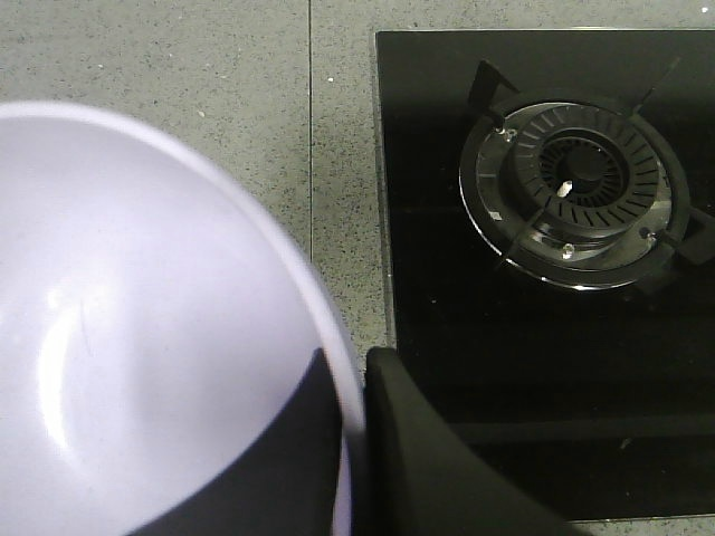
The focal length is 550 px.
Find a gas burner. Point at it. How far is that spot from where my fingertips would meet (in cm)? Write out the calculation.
Where the fingertips would meet: at (360, 385), depth ~ 12.0 cm
Gas burner: at (574, 189), depth ~ 41.5 cm
Ahead = object depth - fingertip depth = 41.5 - 12.0 = 29.5 cm
Right of the fingertips ~ 16.0 cm
Down from the fingertips ~ -7.4 cm
Straight-line distance = sqrt(ahead**2 + right**2 + down**2) = sqrt(29.5**2 + 16.0**2 + (-7.4)**2) = 34.4 cm
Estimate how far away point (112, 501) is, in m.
0.147
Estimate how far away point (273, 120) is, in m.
0.458
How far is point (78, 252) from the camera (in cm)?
15.1
